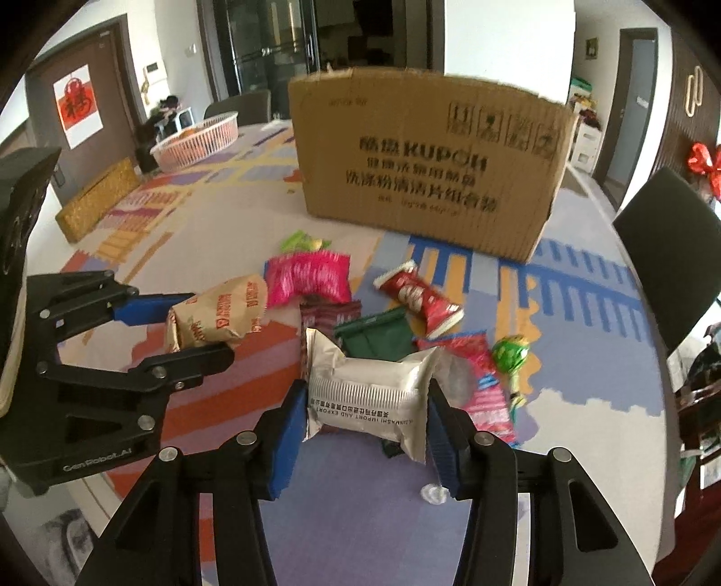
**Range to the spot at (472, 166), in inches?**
It's 6.9 in away.

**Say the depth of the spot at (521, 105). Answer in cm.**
12.1 cm or so.

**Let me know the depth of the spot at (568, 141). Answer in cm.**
It's 12.4 cm away.

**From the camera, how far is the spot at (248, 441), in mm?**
Around 71 mm.

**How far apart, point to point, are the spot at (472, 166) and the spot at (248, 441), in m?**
approx 0.211 m

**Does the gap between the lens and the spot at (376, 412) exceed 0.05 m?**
yes

